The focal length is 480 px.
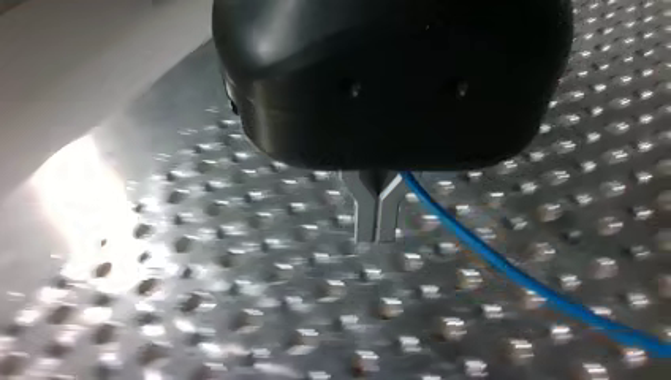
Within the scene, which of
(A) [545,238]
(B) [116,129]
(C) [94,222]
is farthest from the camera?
(B) [116,129]

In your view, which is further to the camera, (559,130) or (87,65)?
(87,65)

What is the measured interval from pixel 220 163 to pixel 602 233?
154mm

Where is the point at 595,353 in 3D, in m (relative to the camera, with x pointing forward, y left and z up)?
(0.140, -0.074, -0.043)

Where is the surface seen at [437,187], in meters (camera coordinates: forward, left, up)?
(0.193, -0.039, 0.007)

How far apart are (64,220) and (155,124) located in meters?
0.067

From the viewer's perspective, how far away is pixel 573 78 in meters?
0.238

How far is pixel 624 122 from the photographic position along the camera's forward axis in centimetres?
21.2

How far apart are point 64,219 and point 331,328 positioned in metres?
0.122

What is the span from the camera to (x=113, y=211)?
0.644 feet

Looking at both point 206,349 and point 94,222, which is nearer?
point 206,349

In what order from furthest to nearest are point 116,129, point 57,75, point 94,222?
1. point 57,75
2. point 116,129
3. point 94,222

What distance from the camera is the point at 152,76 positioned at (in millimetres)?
280

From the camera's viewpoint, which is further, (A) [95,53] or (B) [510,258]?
(A) [95,53]

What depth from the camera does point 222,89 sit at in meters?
0.258

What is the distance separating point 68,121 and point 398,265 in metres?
0.196

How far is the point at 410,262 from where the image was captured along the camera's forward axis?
168 millimetres

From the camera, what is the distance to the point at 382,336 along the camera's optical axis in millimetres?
149

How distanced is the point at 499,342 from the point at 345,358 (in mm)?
46

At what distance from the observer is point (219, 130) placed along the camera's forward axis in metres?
0.232

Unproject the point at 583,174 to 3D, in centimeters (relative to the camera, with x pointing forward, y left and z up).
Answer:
(19.1, -9.6, 1.2)

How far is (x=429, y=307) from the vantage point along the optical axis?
6.10 inches

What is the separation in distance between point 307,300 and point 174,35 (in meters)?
0.233
